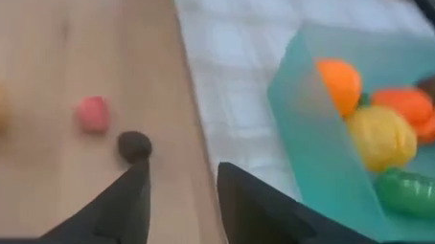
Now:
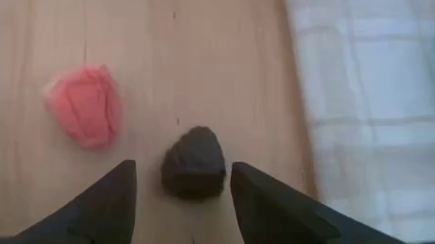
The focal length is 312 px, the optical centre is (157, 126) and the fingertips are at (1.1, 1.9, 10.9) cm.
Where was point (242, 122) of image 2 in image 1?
[168, 124]
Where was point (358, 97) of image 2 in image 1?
[228, 114]
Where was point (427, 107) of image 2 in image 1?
[263, 120]
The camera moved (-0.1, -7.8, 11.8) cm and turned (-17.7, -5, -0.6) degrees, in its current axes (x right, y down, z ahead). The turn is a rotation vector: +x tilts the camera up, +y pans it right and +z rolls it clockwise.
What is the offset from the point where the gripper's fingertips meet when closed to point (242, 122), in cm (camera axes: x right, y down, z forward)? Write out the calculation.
Match in image 1: (168, 124)
Lens distortion: small
With the camera's turn undone = (168, 124) rotated by (17.7, 5, 0.6) degrees = (197, 24)
Parallax in y = 24 − 122 = -98 px
Pixels from centre = 24 − 126 = -102 px
Depth = (focal length × move down − pixels from centre × move ahead) / parallax = (312 × (-7.8) − (-102) × 11.8) / (-98) = (-2433.6 − (-1203.6)) / (-98) = -1230 / (-98) = 12.6 cm
Right of the camera = (x − centre x) × depth / focal length = (242 − 157) × 12.6 / 312 = 3.4 cm
Down from the camera = (y − centre y) × depth / focal length = (122 − 126) × 12.6 / 312 = -0.2 cm
From the fingertips = (right, down, depth) − fingertips = (3.4, -0.2, 12.6) − (1.1, 1.9, 10.9) = (2.3, -2.1, 1.7) cm
Would closing now pinch that exact spot? no
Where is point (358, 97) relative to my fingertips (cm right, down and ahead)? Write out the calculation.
Match in image 1: (228, 114)
Lens distortion: small
With the camera's turn undone = (228, 114) rotated by (17.7, 5, 0.6) degrees = (264, 12)
Parallax in x = 264 − 358 = -94 px
Pixels from centre = 264 − 157 = 107 px
Depth = (focal length × move right − pixels from centre × move ahead) / parallax = (312 × (-0.1) − 107 × 11.8) / (-94) = (-31.2 − 1262.6) / (-94) = -1293.8 / (-94) = 13.8 cm
Right of the camera ≈ 9.1 cm
Down from the camera ≈ -1.3 cm
From the fingertips = (right, down, depth) − fingertips = (9.1, -1.3, 13.8) − (1.1, 1.9, 10.9) = (8.0, -3.2, 2.9) cm
Would closing now pinch that exact spot? no
